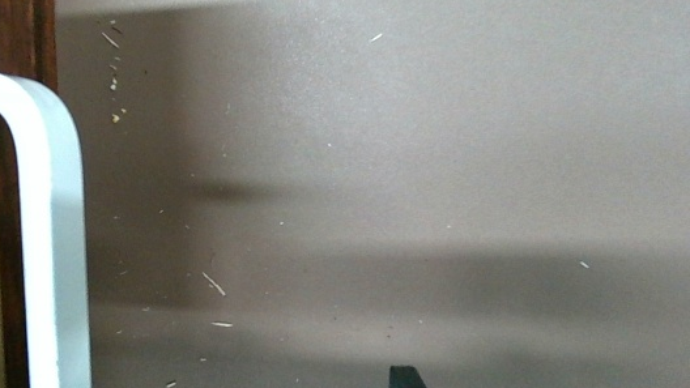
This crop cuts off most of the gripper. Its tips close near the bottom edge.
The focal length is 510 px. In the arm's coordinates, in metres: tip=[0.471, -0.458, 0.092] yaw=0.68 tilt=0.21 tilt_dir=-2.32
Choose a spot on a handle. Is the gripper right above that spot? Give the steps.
Handle: at (56, 265)
Spot straight below the gripper: (297, 288)
Gap right in the picture ≈ -0.025 m
Gap up in the picture ≈ 0.053 m
Picture right, in the arm's axes = (cos(yaw), sin(yaw)) = (cos(0.68), sin(0.68)) = (0.778, 0.629)
Picture up, in the arm's axes = (-sin(yaw), cos(yaw)) = (-0.629, 0.778)
Move = gap right * picture right + gap up * picture up = -0.025 * (0.778, 0.629) + 0.053 * (-0.629, 0.778) = (-0.053, 0.026) m
Target = tip + move = (0.471, -0.458) + (-0.053, 0.026) = (0.418, -0.432) m
Length of the move = sqrt((-0.053)^2 + 0.026^2) = 0.059 m
Lined up (within 0.02 m)? 0.059 >= 0.02, so no
